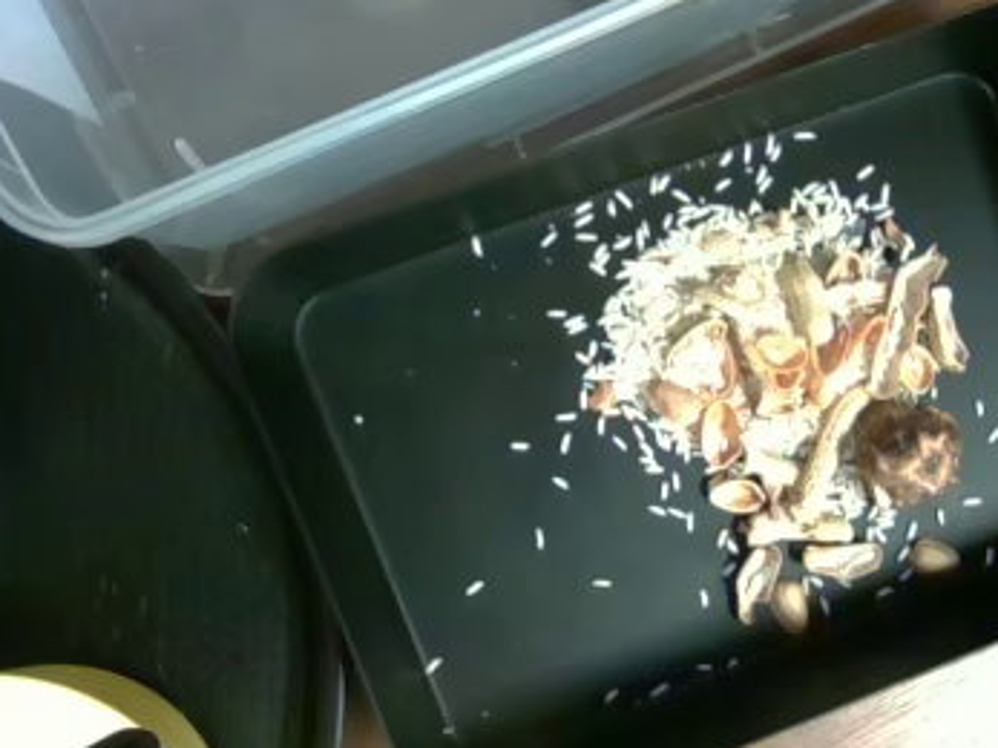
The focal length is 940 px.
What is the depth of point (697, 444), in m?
0.314
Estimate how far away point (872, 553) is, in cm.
32.2
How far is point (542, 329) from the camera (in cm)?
30.8
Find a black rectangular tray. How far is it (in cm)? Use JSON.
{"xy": [596, 689], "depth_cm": 32.0}
